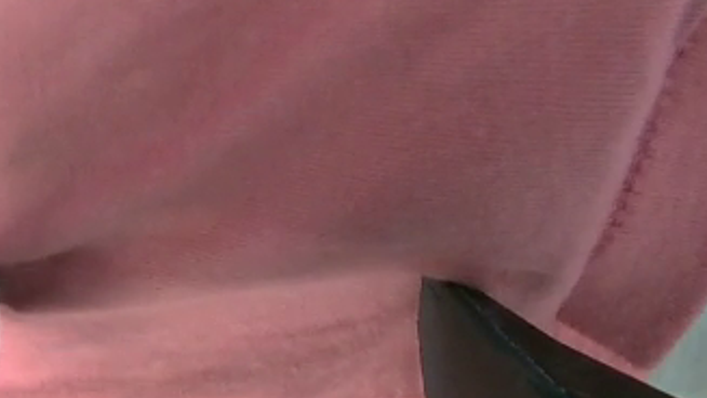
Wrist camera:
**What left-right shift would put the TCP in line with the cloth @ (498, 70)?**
0.042 meters right

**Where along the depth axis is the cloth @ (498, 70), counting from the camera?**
0.118 meters

